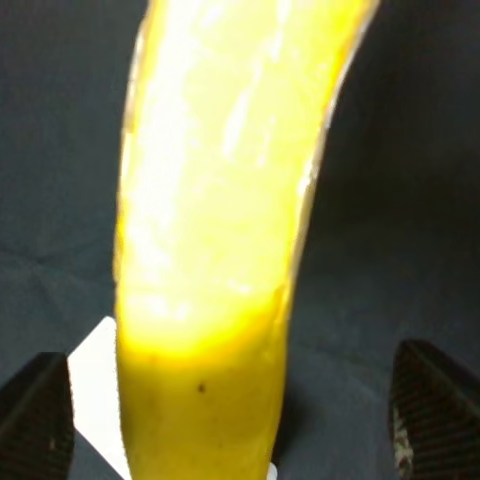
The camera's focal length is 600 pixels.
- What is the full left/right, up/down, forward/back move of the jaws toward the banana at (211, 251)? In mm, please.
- Left by 3 mm; up by 39 mm; back by 17 mm
